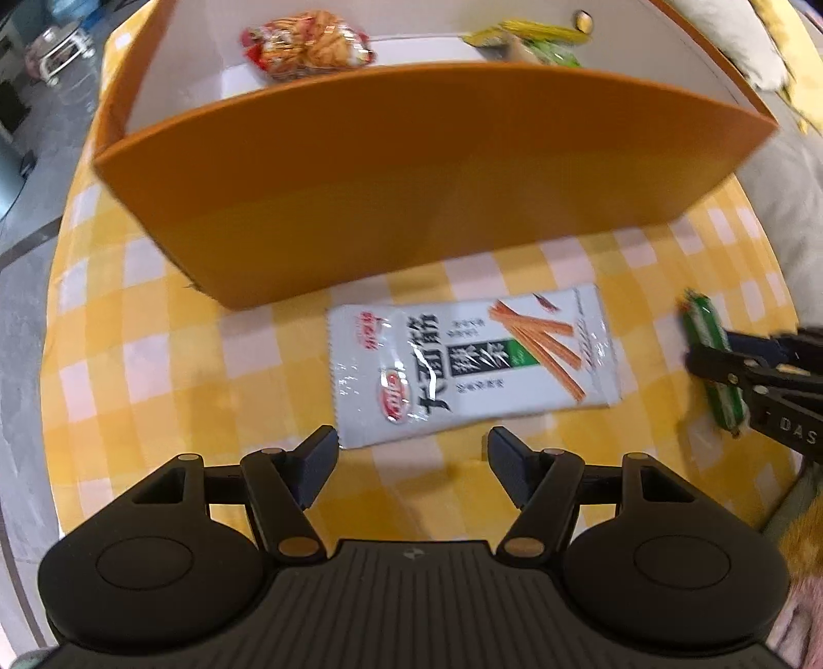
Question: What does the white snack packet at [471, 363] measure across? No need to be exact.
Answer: 53 mm, roughly.

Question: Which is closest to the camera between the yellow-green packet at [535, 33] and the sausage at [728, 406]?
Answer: The sausage sits closer.

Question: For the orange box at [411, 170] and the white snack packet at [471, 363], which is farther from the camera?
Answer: Farther: the white snack packet

